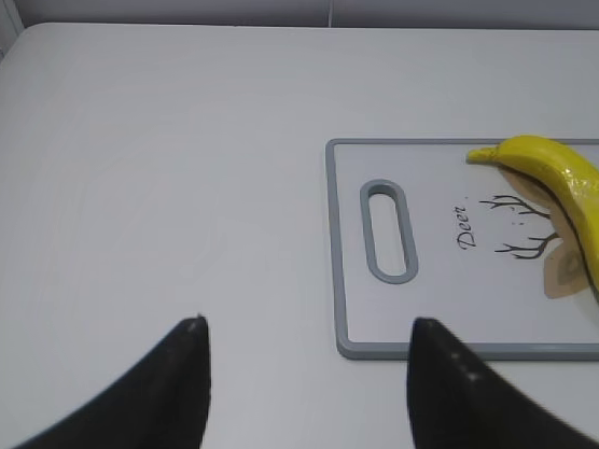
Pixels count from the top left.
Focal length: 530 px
(1) Roughly how far is the spot at column 87, row 218 from the spot at column 152, row 421 in the actual scene, in cm? Round it. Answer in a sentence.
Solution: The vector from the spot at column 87, row 218 to the spot at column 152, row 421 has a length of 41cm.
(2) Roughly how far is the spot at column 455, row 405 from the spot at column 531, row 291 in the actual scene, in cm? Round it. Answer in a sentence.
Solution: The vector from the spot at column 455, row 405 to the spot at column 531, row 291 has a length of 34cm.
(3) Roughly how far is the spot at column 336, row 127 from the spot at column 129, row 352 in the actual scene, in cm? Round it. Answer in a sentence.
Solution: The vector from the spot at column 336, row 127 to the spot at column 129, row 352 has a length of 29cm.
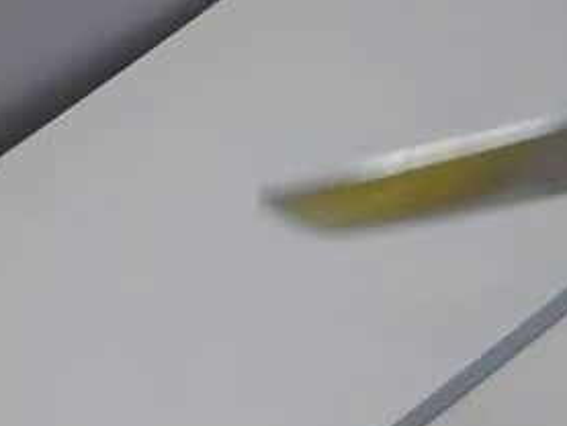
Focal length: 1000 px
(4) Roughly how far is the spot at column 522, row 11 from the spot at column 326, row 238 in the actual scene, in cm? Round it. Answer in a sentence.
Solution: The vector from the spot at column 522, row 11 to the spot at column 326, row 238 has a length of 14cm.
(5) Roughly how far is the spot at column 340, row 226 from the spot at column 432, row 31 in the actual scene, in cm? Round it. Answer in a sentence.
Solution: The vector from the spot at column 340, row 226 to the spot at column 432, row 31 has a length of 10cm.
(6) Roughly how far is the spot at column 549, row 189 from the spot at column 269, row 347 in the actual scene, in cm? Round it. Answer in a sentence.
Solution: The vector from the spot at column 549, row 189 to the spot at column 269, row 347 has a length of 13cm.
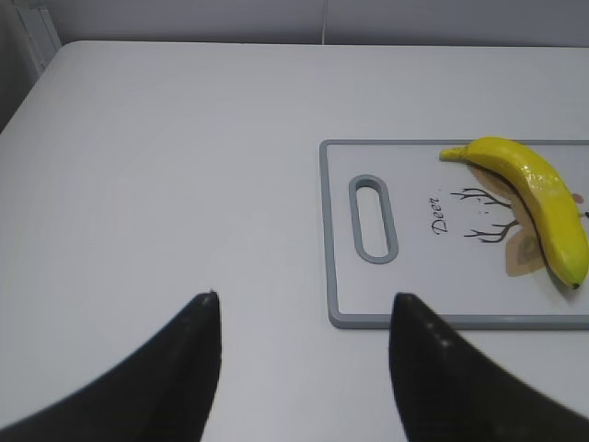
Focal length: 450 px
(7) Roughly how far is the spot at column 125, row 281 from the spot at column 41, row 165 in the actual scene, in cm? Round it. Answer in a sentence.
Solution: The vector from the spot at column 125, row 281 to the spot at column 41, row 165 has a length of 20cm.
(8) Roughly how far is the spot at column 243, row 236 from the spot at column 98, row 131 in the actual scene, in cm? Round it. Answer in a sentence.
Solution: The vector from the spot at column 243, row 236 to the spot at column 98, row 131 has a length of 24cm.
(9) Roughly how far is the spot at column 42, row 262 from the spot at column 71, row 328 in the actual scene, in cm? Round it. Answer in a sentence.
Solution: The vector from the spot at column 42, row 262 to the spot at column 71, row 328 has a length of 8cm.
